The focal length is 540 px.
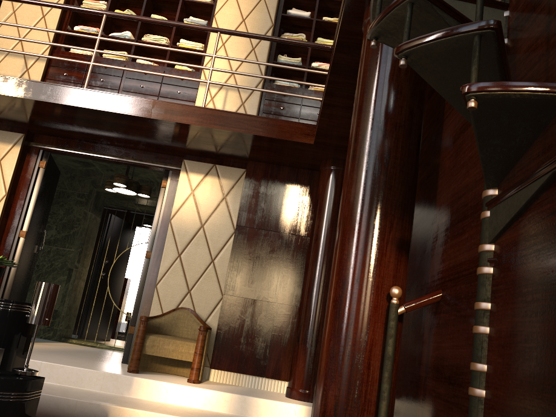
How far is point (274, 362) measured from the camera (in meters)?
4.43

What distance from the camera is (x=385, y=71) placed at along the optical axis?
2255mm

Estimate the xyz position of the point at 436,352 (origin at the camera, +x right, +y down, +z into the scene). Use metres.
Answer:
(0.56, 0.51, 1.90)

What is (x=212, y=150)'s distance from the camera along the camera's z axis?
15.6 ft

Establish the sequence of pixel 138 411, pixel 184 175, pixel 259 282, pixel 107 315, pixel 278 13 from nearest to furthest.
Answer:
pixel 138 411 → pixel 259 282 → pixel 184 175 → pixel 278 13 → pixel 107 315

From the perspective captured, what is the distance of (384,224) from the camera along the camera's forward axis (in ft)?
6.85

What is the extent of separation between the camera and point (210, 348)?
4.54 m

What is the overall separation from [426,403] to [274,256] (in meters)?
2.80

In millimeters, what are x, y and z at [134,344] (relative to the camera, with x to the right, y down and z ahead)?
(-1098, 1034, 4098)

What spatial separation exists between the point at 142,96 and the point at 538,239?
4476 millimetres

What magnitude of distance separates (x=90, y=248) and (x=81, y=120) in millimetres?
2545

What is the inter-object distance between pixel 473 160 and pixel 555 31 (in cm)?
55

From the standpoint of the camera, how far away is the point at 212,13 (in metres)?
5.44

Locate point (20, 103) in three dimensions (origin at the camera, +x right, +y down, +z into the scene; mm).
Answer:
(-2106, -860, 4378)

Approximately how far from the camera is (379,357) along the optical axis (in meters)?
1.98

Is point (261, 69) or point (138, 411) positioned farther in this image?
point (261, 69)

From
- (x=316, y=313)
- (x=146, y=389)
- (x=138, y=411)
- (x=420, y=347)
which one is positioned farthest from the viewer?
(x=316, y=313)

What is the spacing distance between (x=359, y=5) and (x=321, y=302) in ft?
7.90

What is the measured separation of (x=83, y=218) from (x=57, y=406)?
11.4 feet

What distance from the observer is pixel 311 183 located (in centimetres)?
481

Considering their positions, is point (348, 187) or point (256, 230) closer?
point (348, 187)

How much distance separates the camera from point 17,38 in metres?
4.42

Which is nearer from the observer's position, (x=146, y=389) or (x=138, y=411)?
(x=138, y=411)
